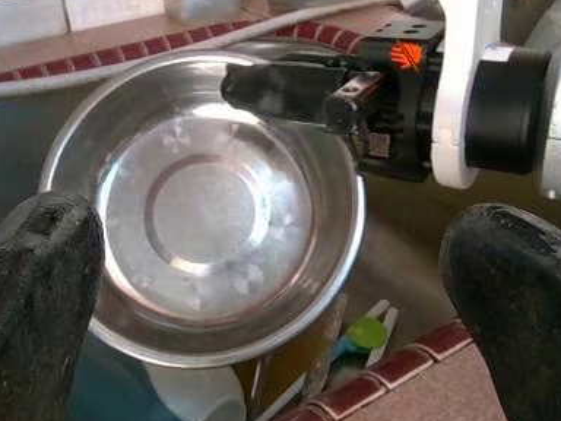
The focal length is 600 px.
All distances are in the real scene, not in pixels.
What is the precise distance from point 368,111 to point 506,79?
0.160ft

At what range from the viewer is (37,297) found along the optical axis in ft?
0.231

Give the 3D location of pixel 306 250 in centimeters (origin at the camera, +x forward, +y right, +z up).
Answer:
(27.8, 1.1, -1.8)

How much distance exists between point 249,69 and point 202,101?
3.6 cm

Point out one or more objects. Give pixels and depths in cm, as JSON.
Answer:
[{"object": "teal cup", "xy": [157, 415], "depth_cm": 28.8}, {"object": "bowl", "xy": [199, 198], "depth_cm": 28.7}]

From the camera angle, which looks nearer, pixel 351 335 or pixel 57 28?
pixel 351 335

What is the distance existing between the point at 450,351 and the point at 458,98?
0.088 meters

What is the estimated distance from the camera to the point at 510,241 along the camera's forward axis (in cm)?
8.9

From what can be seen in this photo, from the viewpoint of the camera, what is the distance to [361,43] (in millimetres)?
233

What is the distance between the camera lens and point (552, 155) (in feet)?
0.690

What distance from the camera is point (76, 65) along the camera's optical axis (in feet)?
1.374

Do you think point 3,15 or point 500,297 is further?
point 3,15

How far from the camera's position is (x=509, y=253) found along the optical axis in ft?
0.286

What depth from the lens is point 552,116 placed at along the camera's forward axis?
0.206m

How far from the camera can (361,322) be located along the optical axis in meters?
0.408

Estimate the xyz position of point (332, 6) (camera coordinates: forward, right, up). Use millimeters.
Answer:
(486, 42, 170)

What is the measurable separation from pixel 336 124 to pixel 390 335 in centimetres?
22.2
